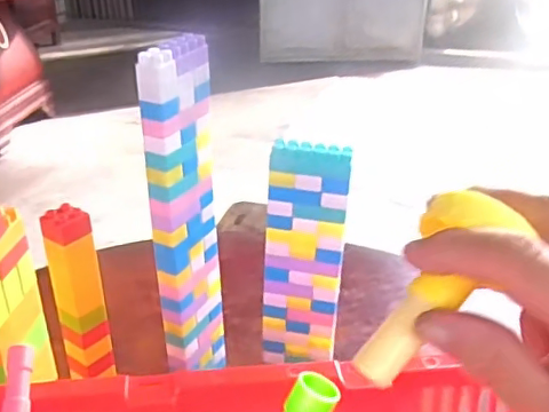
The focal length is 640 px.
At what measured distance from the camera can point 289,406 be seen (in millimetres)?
275

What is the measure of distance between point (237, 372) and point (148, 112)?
211 millimetres

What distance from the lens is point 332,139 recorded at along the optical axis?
241.5cm

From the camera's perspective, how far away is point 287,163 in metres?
0.55

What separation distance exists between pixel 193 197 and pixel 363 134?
1969 millimetres

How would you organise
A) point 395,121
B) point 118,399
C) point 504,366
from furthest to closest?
point 395,121, point 118,399, point 504,366

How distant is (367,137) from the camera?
2.46 m

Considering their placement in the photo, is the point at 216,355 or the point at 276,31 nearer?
the point at 216,355

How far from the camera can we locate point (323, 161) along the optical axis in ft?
1.78

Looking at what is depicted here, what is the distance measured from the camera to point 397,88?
2.51 metres

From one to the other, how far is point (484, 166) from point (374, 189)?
14.62 inches

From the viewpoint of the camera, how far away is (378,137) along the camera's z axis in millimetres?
2427

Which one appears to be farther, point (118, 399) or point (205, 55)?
point (205, 55)

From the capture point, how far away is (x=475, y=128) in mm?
2332

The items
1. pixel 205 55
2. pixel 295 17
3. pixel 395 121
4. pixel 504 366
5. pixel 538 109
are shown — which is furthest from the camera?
pixel 295 17

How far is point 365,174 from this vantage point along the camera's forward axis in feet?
7.85

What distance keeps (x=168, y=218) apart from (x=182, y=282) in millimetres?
72

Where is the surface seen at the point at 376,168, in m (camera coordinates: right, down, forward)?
(0.365, -0.133, 2.374)

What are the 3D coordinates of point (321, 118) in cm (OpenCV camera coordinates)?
(17.5, -33.2, 247.9)

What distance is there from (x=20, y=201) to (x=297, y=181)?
1642 mm

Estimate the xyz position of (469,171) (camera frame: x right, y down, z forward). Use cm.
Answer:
(66.0, -11.7, 227.2)

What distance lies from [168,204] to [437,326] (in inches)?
13.62
